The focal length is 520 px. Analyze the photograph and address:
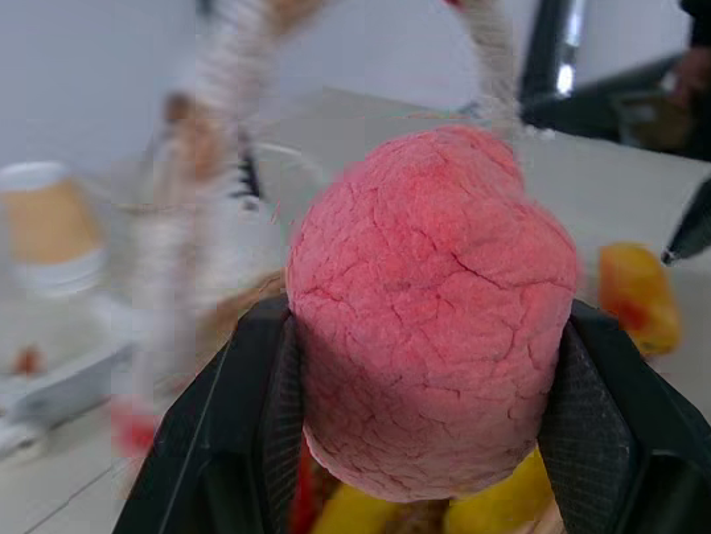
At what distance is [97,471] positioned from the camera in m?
0.31

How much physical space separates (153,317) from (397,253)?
6.2 cm

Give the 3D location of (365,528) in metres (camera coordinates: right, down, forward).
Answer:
(0.004, 0.113, 0.224)

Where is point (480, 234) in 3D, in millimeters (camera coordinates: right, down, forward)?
(18, -5, 75)

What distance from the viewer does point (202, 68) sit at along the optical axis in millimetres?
106

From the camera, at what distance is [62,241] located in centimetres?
43.8

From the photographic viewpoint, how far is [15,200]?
0.41 m

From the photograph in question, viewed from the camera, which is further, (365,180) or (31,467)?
(31,467)

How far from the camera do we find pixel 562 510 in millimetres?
77

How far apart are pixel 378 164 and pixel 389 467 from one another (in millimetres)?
51

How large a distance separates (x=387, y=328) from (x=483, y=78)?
0.523 feet

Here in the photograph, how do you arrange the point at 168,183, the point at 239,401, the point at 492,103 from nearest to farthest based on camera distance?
1. the point at 239,401
2. the point at 168,183
3. the point at 492,103

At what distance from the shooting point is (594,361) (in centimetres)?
7.0

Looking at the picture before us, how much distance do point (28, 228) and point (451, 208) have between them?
1.461 feet

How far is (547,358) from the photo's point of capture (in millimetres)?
77

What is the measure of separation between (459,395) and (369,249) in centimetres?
2.5

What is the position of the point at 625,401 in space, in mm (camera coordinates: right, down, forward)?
(34, 17, 65)

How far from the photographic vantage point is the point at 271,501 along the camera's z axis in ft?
0.22

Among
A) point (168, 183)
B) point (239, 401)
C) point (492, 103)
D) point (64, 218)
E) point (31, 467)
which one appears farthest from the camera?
point (64, 218)

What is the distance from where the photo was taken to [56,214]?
43.1 centimetres

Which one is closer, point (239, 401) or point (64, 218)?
point (239, 401)

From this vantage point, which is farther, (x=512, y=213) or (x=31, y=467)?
(x=31, y=467)

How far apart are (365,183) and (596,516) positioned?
0.06 meters
